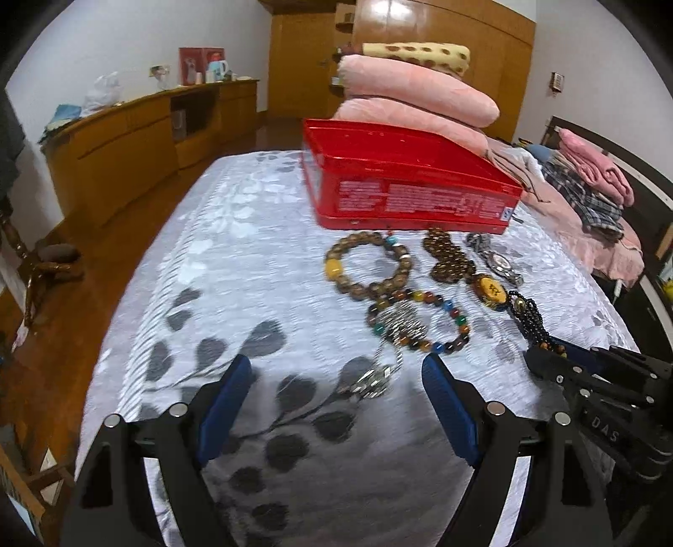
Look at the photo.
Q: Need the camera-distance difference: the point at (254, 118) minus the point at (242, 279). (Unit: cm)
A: About 207.1 centimeters.
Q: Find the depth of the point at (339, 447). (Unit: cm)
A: About 10.6 centimeters.
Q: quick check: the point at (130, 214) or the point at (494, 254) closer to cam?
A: The point at (494, 254).
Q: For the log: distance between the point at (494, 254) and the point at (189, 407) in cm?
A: About 27.2 centimeters.
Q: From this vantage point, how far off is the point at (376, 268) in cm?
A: About 20.1 centimeters.
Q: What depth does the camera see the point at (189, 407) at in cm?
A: About 6.9 centimeters.
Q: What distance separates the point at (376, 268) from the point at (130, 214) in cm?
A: About 154.5 centimeters.
